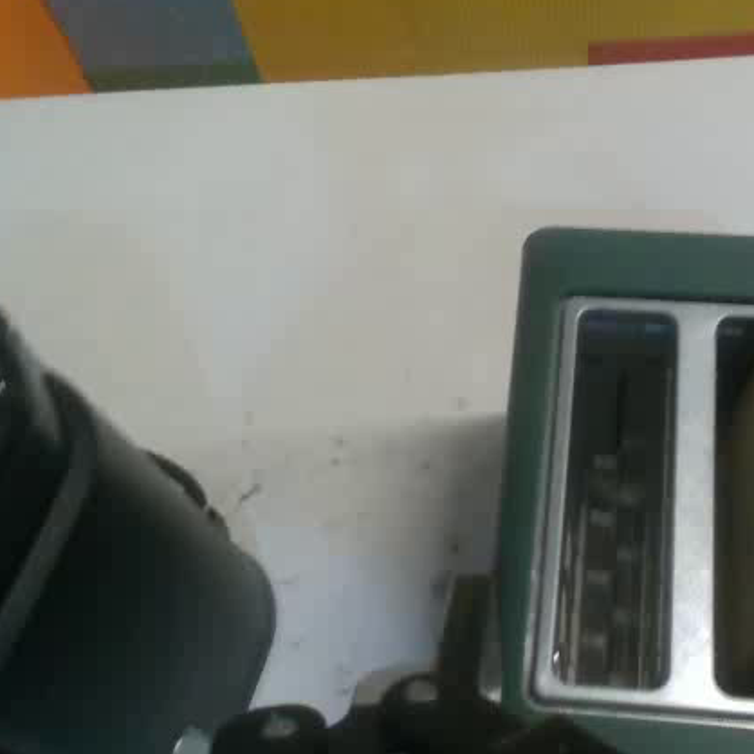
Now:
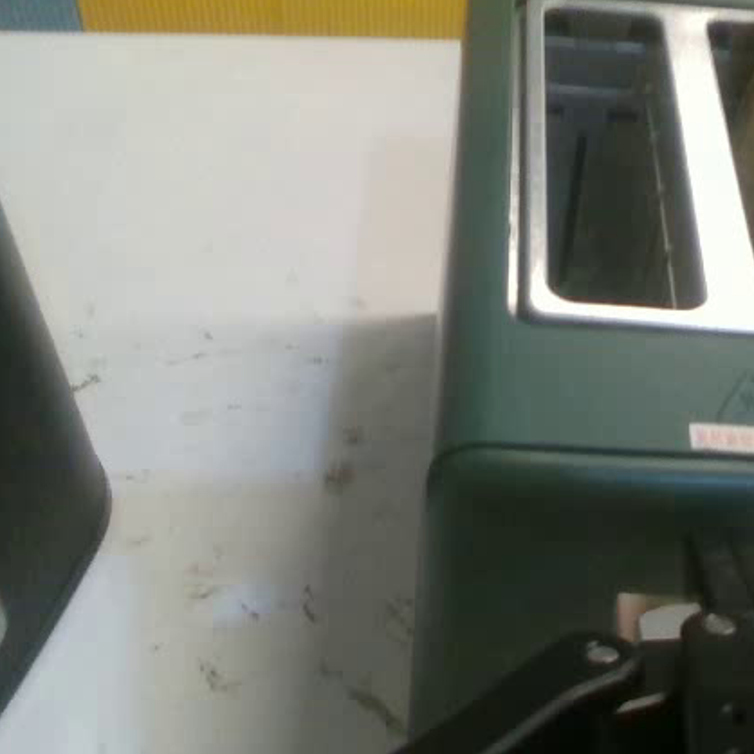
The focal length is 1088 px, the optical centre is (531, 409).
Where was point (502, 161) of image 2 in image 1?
[530, 519]
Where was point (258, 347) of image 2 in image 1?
[380, 451]
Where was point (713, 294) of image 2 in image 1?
[675, 673]
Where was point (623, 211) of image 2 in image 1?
[657, 431]
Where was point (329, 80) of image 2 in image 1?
[436, 132]
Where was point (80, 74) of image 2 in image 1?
[221, 143]
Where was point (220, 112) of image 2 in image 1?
[342, 182]
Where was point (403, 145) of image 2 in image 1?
[501, 211]
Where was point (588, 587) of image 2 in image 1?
out of view
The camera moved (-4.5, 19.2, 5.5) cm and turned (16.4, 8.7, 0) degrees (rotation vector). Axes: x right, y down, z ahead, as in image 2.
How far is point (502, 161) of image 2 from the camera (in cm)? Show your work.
In image 1: (530, 519)
Lens distortion: small
Corrected for the turn = (530, 519) rotated by (-16.4, -8.7, 0) degrees = (356, 857)
Shift in y = 857 - 161 = 696 px
Pixels from centre = 857 - 409 = 448 px
Depth = (focal length * move down - pixels from centre * move ahead) / shift = (1088 * 19.2 - 448 * 5.5) / 696 = (20889.6 - 2464) / 696 = 18425.6 / 696 = 26.5 cm
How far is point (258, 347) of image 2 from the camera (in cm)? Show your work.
In image 1: (380, 451)
Lens distortion: small
Corrected for the turn = (380, 451) rotated by (-16.4, -8.7, 0) degrees = (192, 783)
Shift in y = 783 - 347 = 436 px
Pixels from centre = 783 - 409 = 374 px
Depth = (focal length * move down - pixels from centre * move ahead) / shift = (1088 * 19.2 - 374 * 5.5) / 436 = (20889.6 - 2057) / 436 = 18832.6 / 436 = 43.2 cm
